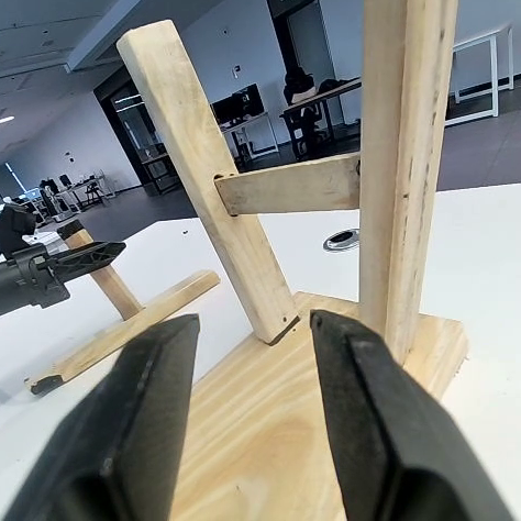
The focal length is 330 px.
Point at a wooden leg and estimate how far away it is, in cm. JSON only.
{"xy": [153, 53], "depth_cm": 18.7}
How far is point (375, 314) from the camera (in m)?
0.175
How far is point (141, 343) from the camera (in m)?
0.075
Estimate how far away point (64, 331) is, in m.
0.483
